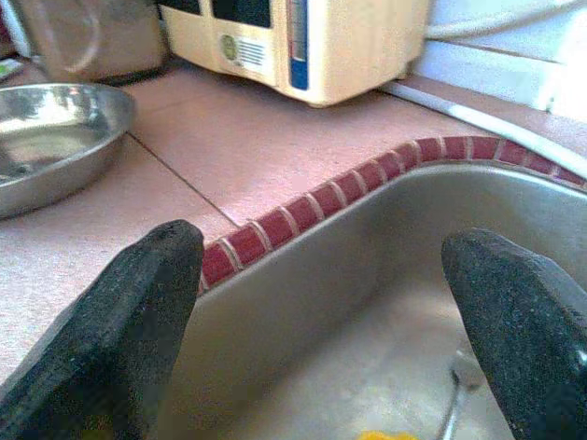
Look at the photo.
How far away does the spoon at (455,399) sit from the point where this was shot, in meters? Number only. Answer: 0.283
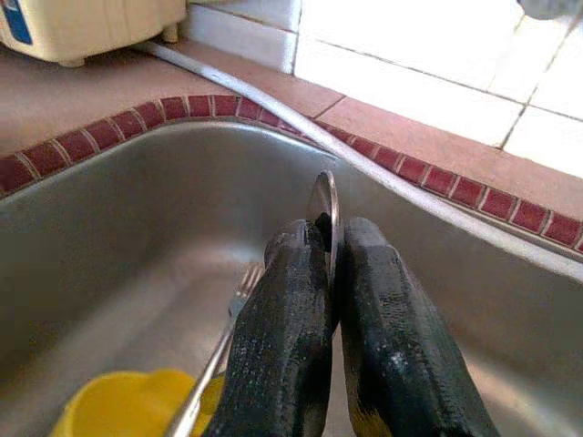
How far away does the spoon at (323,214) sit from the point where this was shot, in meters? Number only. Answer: 0.094
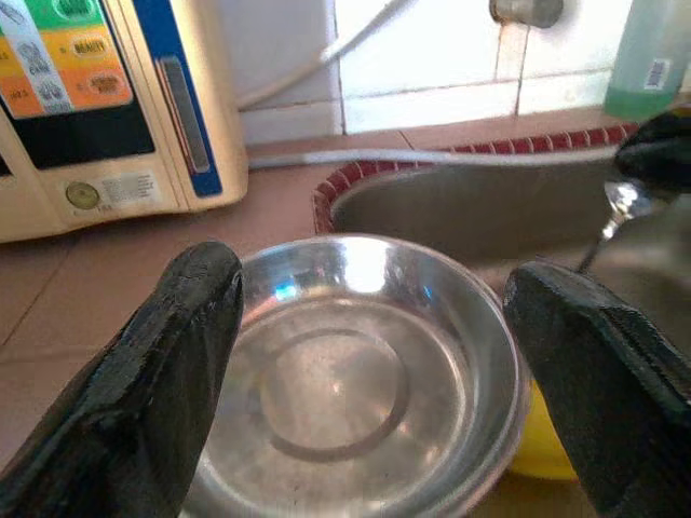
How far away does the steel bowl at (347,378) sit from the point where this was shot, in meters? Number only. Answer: 0.215
